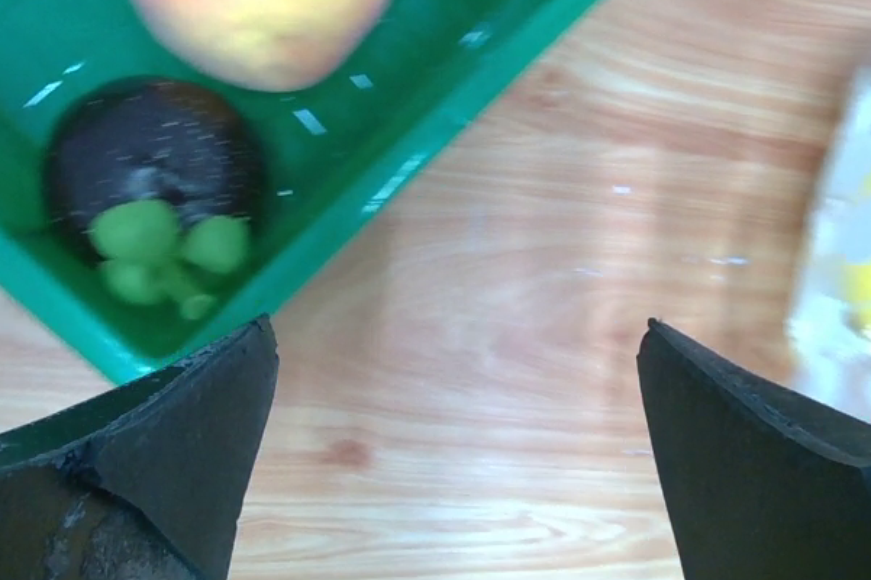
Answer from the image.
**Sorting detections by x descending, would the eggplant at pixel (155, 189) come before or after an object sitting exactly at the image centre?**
after

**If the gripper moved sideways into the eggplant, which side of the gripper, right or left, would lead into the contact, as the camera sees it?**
left

